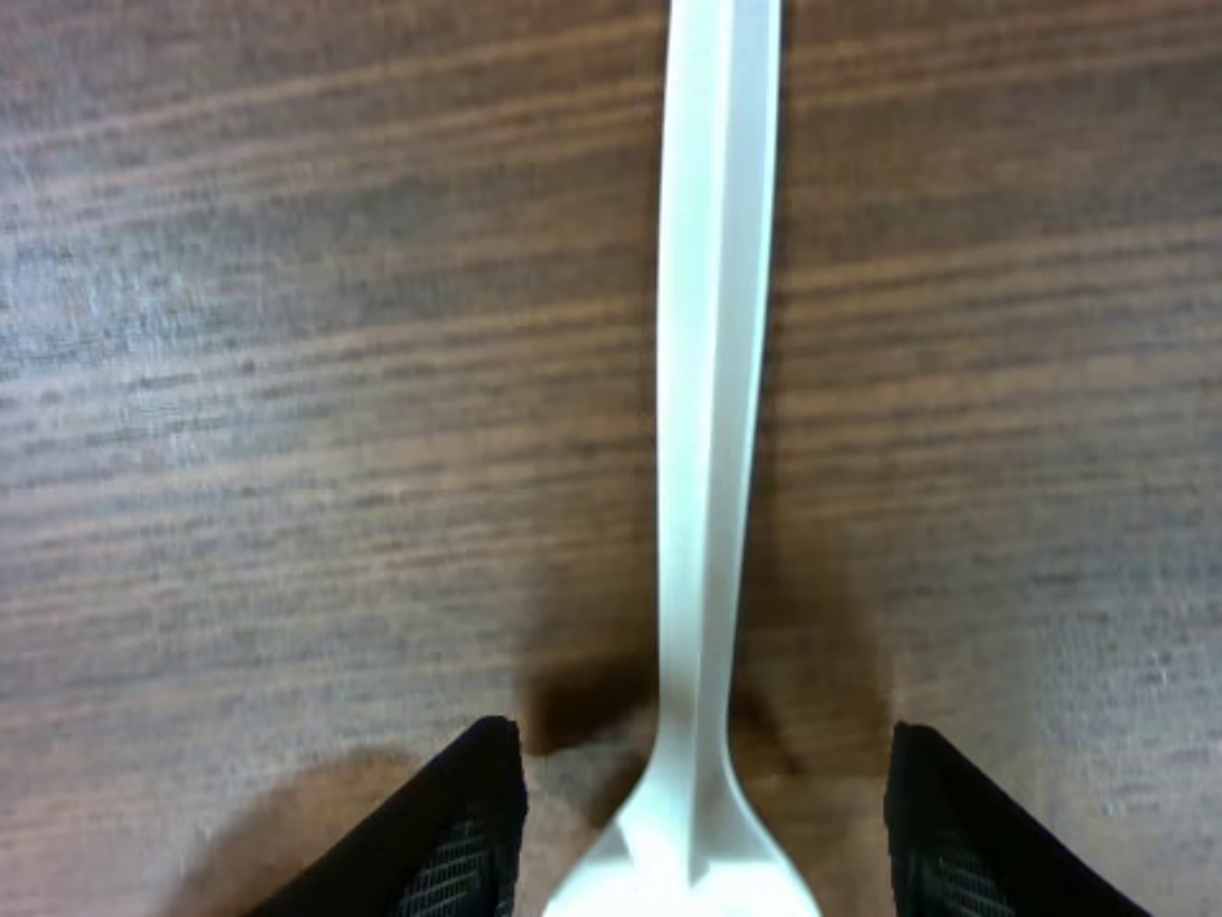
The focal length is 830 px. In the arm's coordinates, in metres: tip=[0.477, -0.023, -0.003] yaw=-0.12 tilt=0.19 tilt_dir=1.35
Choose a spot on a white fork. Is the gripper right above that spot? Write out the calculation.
White fork: at (686, 857)
Going straight down, the gripper lands at: (700, 744)
Offset right in the picture ≈ -0.001 m
Offset up in the picture ≈ -0.013 m
Picture right, in the arm's axes = (cos(yaw), sin(yaw)) = (cos(-0.12), sin(-0.12)) = (0.993, -0.120)
Picture up, in the arm's axes = (-sin(yaw), cos(yaw)) = (0.120, 0.993)
Move = offset right * picture right + offset up * picture up = -0.001 * (0.993, -0.120) + (-0.013) * (0.120, 0.993) = (-0.003, -0.013) m
Goal = tip + move = (0.477, -0.023) + (-0.003, -0.013) = (0.474, -0.036) m
Distance to move = sqrt((-0.003)^2 + (-0.013)^2) = 0.013 m
Lined up (within 0.02 m)? 0.013 < 0.02, so yes
